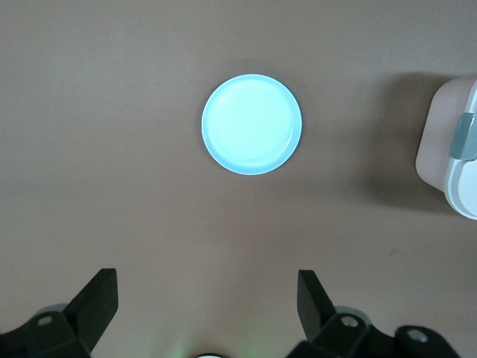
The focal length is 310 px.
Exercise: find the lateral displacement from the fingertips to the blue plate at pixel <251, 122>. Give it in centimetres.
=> 5.6cm to the right, approximately.
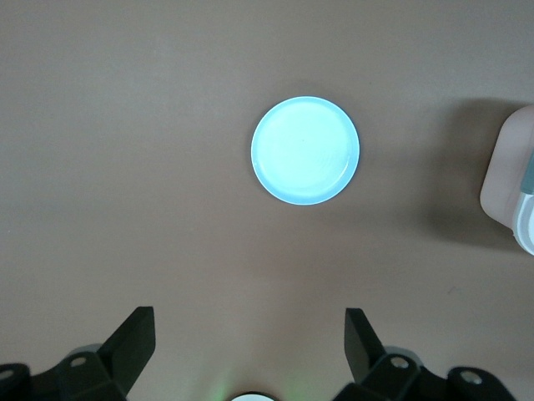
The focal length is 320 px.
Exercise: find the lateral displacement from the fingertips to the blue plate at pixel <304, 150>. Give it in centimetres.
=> 7.2cm to the right, approximately.
